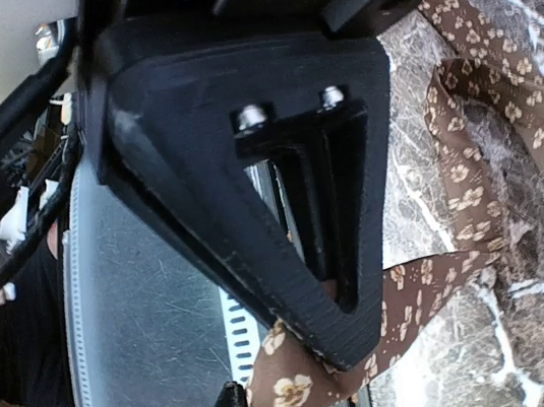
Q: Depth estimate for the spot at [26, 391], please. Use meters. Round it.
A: about 0.67 m
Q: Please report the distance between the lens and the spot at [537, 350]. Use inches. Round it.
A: about 6 in
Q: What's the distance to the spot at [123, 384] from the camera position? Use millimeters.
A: about 388 mm
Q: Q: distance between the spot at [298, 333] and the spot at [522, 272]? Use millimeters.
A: about 181 mm
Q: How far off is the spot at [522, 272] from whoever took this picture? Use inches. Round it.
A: about 7 in
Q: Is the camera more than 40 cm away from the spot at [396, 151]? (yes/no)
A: no
